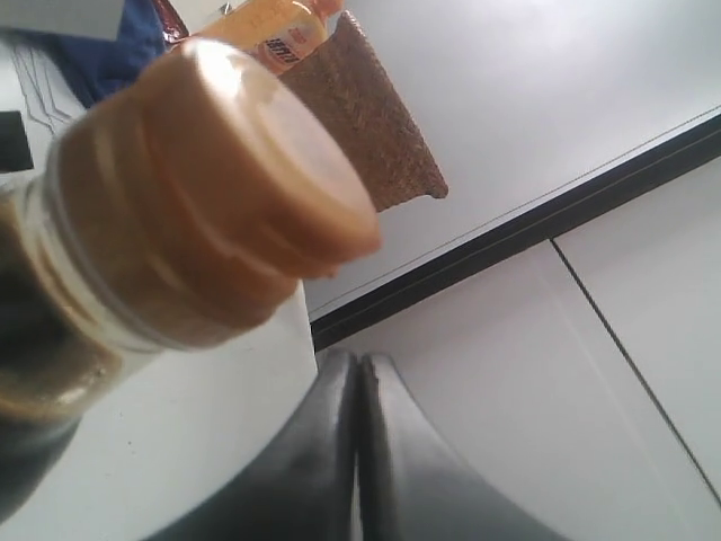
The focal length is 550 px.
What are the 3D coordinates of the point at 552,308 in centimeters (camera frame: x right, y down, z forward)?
(38.2, 12.2, 109.9)

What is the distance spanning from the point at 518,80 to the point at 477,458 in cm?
84.1

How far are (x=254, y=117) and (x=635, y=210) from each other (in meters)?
1.168

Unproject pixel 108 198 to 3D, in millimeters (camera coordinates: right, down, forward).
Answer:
(-33, -6, 73)

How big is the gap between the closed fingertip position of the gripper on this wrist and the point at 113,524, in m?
0.277

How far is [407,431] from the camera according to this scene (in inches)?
3.32

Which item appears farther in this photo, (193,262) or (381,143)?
(381,143)

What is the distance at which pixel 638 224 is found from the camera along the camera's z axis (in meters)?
1.083

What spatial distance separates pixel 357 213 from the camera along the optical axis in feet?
0.268

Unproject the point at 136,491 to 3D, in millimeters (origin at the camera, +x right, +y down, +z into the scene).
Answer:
(-138, 153, 349)

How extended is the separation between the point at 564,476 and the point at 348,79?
2.455 feet

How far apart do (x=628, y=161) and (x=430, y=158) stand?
583 mm

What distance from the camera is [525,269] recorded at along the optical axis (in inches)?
45.89

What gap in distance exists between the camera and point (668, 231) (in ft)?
3.434

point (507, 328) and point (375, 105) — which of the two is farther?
point (507, 328)

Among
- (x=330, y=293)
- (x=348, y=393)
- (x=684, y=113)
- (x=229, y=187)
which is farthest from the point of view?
(x=330, y=293)

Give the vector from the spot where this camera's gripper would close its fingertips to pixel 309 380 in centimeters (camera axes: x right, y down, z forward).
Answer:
(-6.0, 13.3, 56.1)

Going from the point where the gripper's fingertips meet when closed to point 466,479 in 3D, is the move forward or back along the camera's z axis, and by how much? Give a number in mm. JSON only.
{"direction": "back", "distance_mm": 47}

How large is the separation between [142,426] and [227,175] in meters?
0.365

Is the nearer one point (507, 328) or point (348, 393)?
point (348, 393)

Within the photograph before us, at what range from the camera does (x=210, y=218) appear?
70mm

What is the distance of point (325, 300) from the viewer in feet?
4.137

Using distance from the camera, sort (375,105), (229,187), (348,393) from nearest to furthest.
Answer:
1. (229,187)
2. (348,393)
3. (375,105)

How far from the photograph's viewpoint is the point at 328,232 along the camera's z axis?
2.91 inches

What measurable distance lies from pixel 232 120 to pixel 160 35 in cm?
61.0

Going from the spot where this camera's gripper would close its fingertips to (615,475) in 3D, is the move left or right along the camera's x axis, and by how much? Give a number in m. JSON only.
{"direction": "right", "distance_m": 0.416}

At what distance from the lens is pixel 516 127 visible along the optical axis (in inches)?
48.46
